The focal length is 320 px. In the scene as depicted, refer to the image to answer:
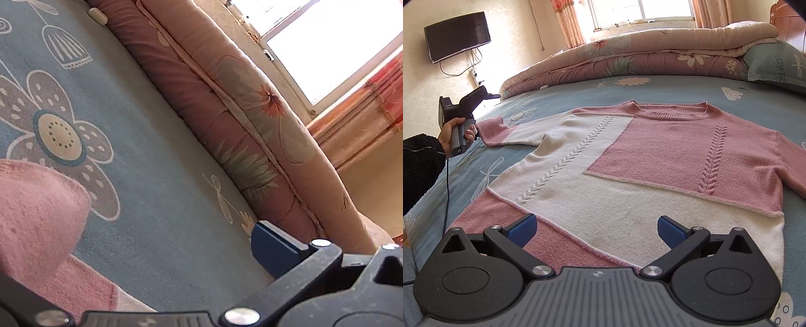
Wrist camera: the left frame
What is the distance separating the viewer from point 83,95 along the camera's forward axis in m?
0.363

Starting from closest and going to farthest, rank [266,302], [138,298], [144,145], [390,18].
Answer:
[266,302] < [138,298] < [144,145] < [390,18]

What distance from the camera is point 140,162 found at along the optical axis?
15.24 inches

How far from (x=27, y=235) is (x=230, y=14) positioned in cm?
231.5

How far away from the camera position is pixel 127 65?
60.2 centimetres

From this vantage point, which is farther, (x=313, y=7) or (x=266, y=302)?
(x=313, y=7)

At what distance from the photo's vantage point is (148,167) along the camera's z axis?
0.400 metres

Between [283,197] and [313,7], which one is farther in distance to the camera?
[313,7]

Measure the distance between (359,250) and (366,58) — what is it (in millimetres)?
1962

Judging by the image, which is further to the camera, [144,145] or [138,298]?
[144,145]

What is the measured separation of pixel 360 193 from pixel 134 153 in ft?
7.824

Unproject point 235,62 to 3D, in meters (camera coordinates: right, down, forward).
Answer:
(0.082, -0.226, 0.704)

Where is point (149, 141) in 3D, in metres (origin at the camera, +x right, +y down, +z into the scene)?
(-0.074, -0.032, 0.456)

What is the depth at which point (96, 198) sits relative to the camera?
0.275m

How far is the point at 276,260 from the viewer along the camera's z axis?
12.4 centimetres

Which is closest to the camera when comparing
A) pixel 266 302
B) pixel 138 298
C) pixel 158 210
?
pixel 266 302

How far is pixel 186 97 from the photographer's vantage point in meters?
0.697

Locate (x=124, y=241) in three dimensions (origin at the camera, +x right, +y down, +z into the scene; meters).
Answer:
(-0.065, 0.068, 0.271)

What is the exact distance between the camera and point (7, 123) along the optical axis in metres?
0.222

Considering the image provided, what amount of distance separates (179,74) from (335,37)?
2.010 m

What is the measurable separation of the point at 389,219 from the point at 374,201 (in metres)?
0.282

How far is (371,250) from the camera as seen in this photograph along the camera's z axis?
820 mm

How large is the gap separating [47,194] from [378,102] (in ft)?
8.090
